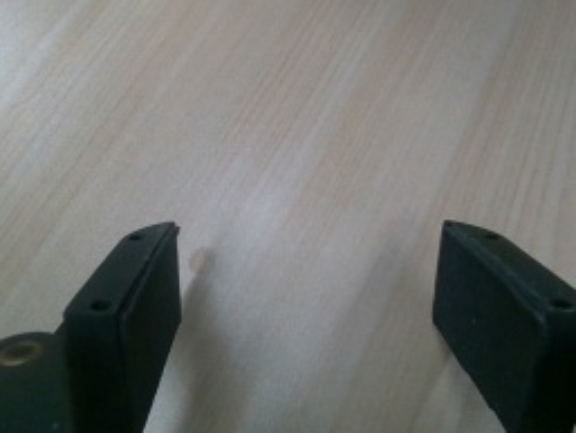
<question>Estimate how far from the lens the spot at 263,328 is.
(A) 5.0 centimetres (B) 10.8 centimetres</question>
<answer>B</answer>
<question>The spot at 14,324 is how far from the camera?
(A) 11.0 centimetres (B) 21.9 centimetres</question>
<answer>A</answer>
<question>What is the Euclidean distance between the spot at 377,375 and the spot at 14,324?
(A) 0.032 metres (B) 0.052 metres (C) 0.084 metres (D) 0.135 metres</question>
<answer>C</answer>
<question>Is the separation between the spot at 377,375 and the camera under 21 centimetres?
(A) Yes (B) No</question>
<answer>A</answer>
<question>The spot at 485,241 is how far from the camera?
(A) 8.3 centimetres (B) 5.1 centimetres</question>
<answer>A</answer>
